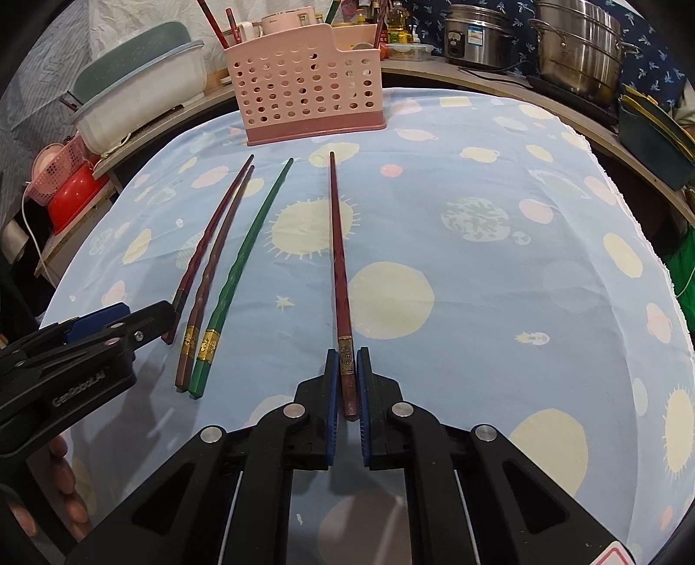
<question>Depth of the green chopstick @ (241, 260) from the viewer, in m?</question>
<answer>0.173</answer>
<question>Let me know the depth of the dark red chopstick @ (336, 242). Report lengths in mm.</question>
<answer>172</answer>
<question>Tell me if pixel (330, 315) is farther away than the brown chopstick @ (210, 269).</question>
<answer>no</answer>
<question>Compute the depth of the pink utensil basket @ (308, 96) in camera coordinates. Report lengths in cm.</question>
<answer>25.1</answer>
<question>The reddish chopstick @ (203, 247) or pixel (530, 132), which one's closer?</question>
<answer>reddish chopstick @ (203, 247)</answer>
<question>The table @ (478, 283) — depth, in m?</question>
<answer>0.141</answer>
